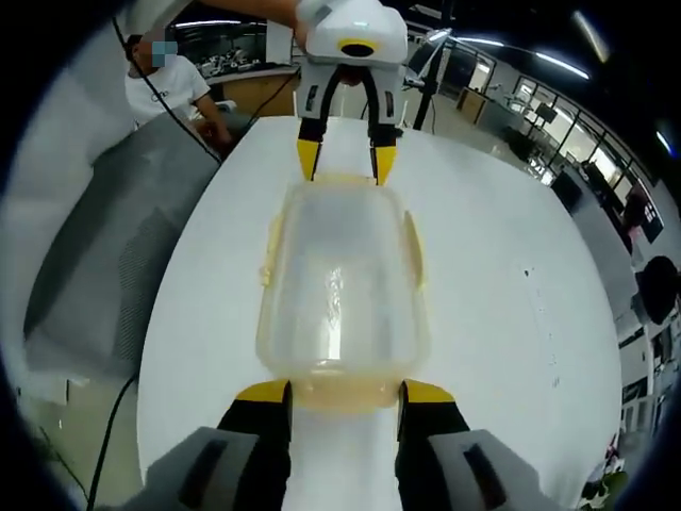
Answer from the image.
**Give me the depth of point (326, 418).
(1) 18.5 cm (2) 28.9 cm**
(1)

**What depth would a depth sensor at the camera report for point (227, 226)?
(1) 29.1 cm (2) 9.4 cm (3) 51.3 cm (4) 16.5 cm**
(1)

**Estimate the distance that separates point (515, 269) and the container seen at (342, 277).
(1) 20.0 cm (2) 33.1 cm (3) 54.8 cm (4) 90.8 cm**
(2)

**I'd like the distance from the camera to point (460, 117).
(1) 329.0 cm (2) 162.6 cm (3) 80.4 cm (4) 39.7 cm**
(1)

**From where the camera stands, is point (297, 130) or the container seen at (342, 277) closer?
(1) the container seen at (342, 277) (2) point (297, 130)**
(1)

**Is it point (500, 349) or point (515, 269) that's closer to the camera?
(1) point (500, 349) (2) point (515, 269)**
(1)

